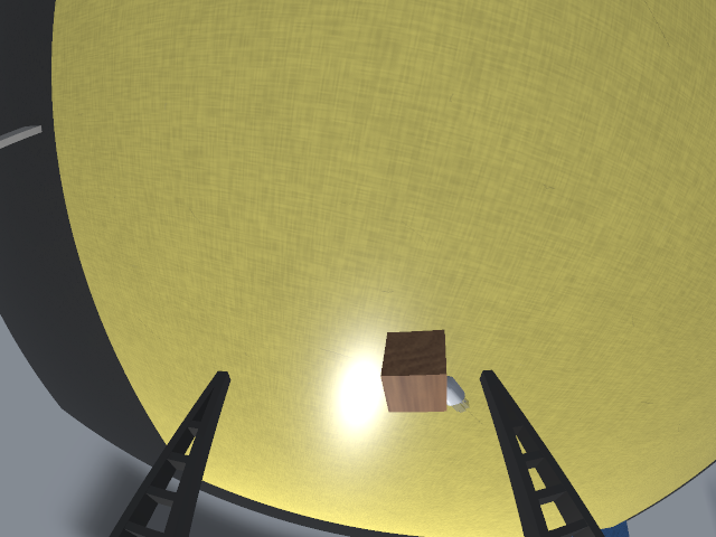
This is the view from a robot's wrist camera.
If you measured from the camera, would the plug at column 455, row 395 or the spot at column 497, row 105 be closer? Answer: That would be the spot at column 497, row 105.
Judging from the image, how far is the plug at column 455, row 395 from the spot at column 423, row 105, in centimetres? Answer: About 20.4 cm.
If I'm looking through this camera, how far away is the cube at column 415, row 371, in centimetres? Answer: Roughly 19.2 cm from the viewpoint.
